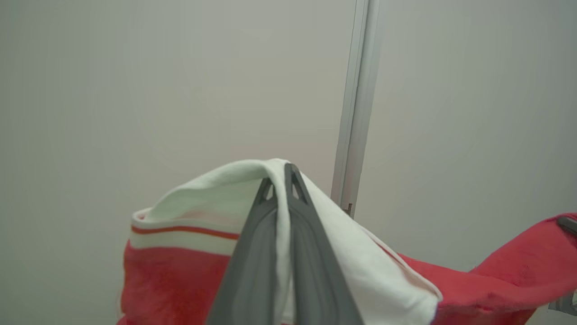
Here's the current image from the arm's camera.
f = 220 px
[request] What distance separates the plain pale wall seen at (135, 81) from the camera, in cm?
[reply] 34
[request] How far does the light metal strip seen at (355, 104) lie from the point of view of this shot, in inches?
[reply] 18
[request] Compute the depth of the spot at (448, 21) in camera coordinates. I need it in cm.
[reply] 49
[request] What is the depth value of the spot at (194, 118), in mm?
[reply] 370
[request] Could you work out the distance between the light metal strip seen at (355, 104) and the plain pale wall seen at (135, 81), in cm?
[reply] 40
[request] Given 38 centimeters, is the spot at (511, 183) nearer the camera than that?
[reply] No.
